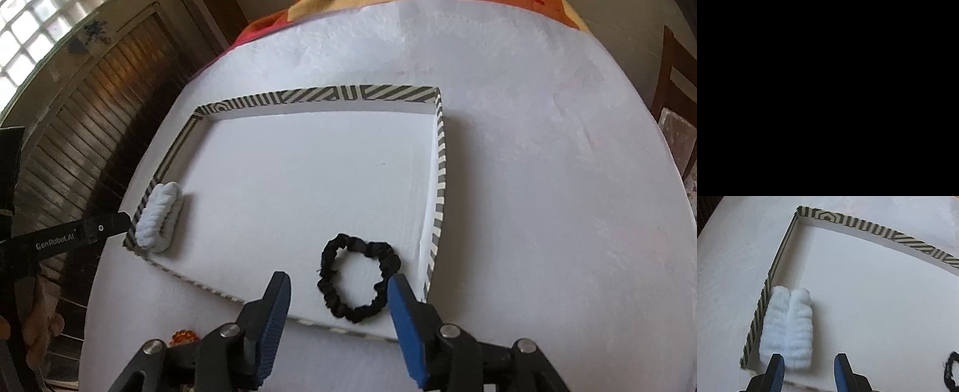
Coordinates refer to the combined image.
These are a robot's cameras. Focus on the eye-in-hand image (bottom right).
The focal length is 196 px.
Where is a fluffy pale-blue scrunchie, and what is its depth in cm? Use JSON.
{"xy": [787, 327], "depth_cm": 17.8}
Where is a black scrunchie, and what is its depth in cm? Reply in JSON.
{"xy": [958, 374], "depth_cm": 21.0}
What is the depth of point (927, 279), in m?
0.267
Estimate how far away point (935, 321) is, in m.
0.240
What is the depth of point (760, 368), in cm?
17.4
